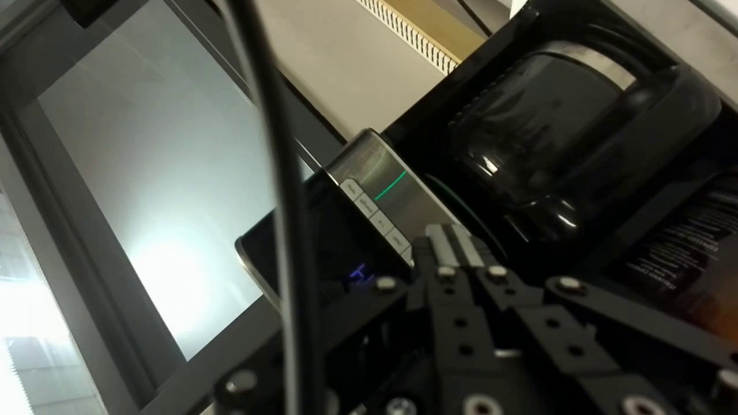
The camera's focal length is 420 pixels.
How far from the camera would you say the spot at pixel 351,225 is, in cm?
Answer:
Roughly 29.1 centimetres from the viewpoint.
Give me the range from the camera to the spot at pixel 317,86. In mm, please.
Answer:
The camera is 741 millimetres from the spot at pixel 317,86.
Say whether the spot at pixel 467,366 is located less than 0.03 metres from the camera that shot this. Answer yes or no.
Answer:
No
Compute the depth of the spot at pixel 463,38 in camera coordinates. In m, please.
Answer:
0.620 metres, roughly.
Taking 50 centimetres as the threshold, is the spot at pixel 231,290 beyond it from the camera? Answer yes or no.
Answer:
Yes
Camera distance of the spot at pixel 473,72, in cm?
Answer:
Depth: 36.1 centimetres.
